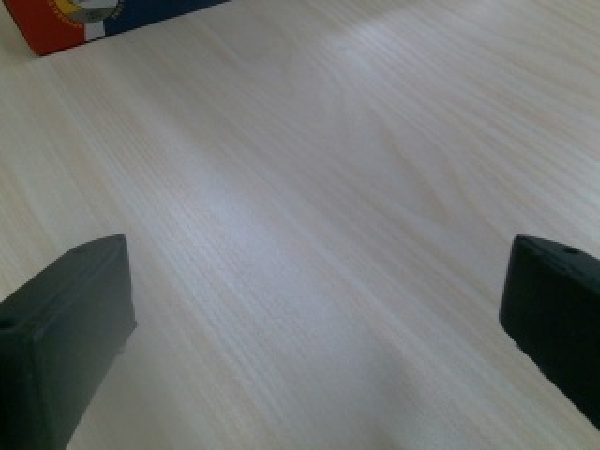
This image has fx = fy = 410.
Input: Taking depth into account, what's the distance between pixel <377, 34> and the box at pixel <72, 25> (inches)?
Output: about 6.4 in
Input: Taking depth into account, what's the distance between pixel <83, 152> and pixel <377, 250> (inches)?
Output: about 5.3 in
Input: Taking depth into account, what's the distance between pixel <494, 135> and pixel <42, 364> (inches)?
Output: about 7.9 in
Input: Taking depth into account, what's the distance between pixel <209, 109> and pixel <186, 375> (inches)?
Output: about 4.8 in
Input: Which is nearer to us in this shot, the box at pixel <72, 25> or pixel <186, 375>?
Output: pixel <186, 375>
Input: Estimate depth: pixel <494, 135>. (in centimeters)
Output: about 19.8 cm
